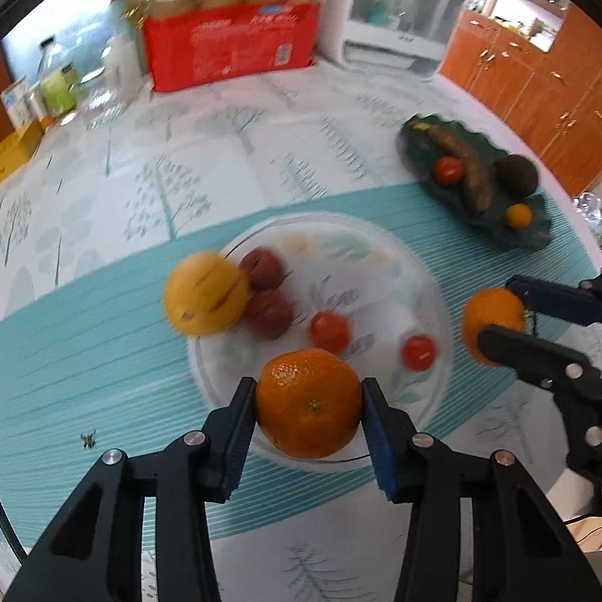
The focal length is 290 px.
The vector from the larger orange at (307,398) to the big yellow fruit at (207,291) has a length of 3 in.
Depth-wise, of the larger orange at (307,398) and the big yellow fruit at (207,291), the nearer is the larger orange.
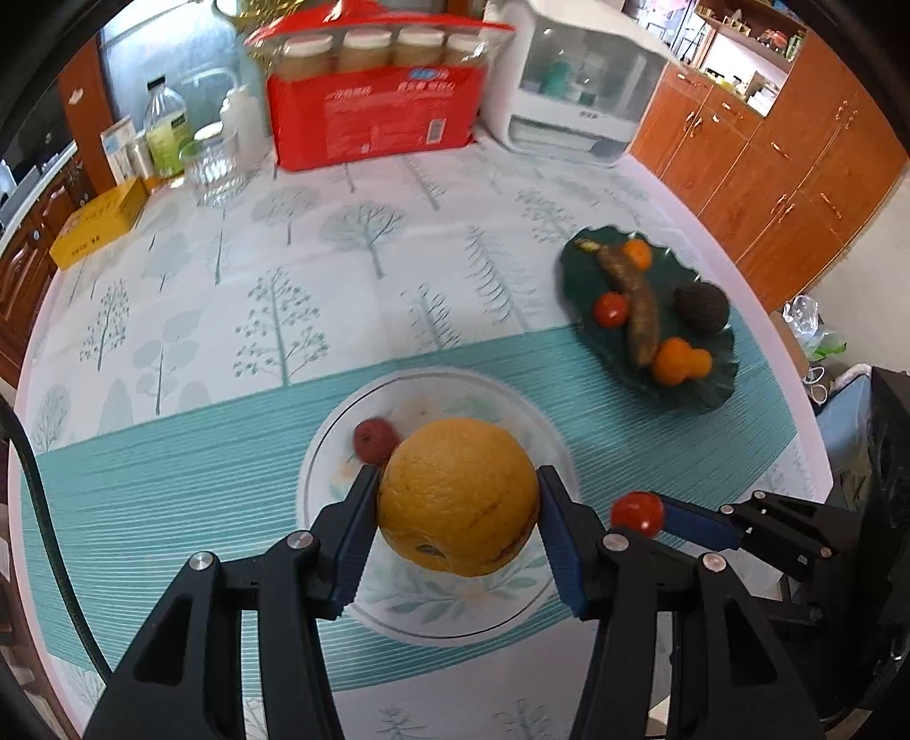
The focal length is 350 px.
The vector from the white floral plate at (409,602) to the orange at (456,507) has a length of 6 in.
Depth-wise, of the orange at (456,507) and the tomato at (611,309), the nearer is the orange.
